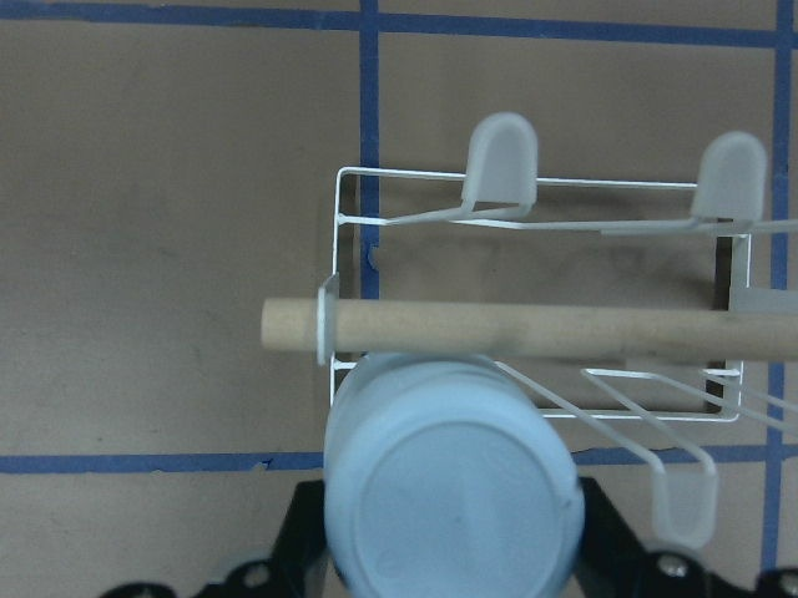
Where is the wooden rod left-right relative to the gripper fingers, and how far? 0.4 in to the left
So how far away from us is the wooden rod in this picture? 5.8 in
